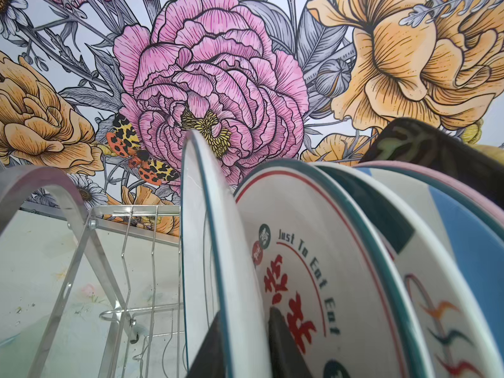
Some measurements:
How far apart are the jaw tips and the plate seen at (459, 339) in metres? 0.072
